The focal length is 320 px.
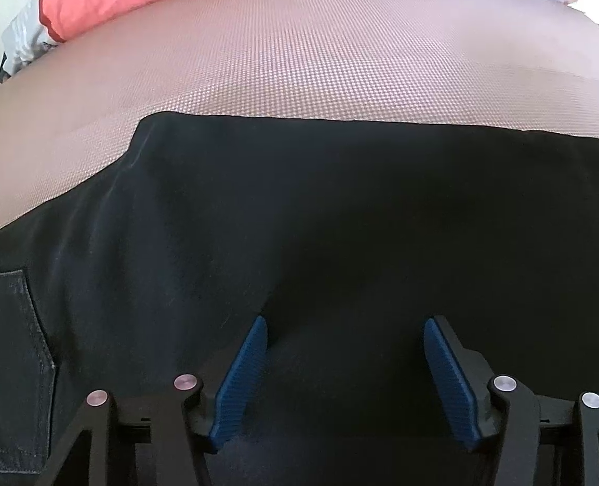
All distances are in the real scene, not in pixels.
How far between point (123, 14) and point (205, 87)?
29.7 cm

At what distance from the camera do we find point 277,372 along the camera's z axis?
0.372 feet

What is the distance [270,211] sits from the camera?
0.14 meters

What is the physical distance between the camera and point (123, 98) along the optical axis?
21.3 cm

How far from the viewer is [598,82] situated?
0.644ft

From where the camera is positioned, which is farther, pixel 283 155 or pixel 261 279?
pixel 283 155

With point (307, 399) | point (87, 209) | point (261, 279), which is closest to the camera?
point (307, 399)

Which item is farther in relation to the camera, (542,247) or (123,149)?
(123,149)

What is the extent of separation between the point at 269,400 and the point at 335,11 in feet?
1.03

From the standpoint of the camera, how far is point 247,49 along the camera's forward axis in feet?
0.73

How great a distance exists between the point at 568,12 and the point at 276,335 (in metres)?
0.64

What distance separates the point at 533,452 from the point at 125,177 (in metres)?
0.19

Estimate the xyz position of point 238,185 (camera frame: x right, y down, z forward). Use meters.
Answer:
(-0.028, -0.026, 0.145)

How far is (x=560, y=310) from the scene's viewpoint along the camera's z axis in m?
0.11

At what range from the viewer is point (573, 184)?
0.463 feet

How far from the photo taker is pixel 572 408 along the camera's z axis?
0.176 feet

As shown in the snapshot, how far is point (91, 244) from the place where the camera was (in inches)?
5.43

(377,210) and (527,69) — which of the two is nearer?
(377,210)

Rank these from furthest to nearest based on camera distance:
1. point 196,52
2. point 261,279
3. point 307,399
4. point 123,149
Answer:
point 196,52, point 123,149, point 261,279, point 307,399

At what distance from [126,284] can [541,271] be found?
19.5 centimetres

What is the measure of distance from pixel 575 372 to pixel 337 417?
11.4 centimetres

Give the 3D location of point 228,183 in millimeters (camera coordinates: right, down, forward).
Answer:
(-33, -27, 146)

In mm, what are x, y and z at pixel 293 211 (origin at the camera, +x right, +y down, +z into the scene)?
(-3, -13, 139)
